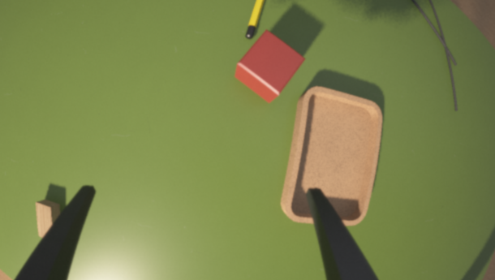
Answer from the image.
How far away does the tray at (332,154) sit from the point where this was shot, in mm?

Approx. 219 mm.

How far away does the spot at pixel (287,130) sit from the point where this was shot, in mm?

Approx. 217 mm.

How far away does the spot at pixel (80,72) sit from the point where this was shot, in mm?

Approx. 194 mm.

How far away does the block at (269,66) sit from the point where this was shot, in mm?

Approx. 174 mm.

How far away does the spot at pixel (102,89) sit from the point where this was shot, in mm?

Approx. 197 mm.

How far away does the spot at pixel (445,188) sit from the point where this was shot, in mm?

Approx. 244 mm.

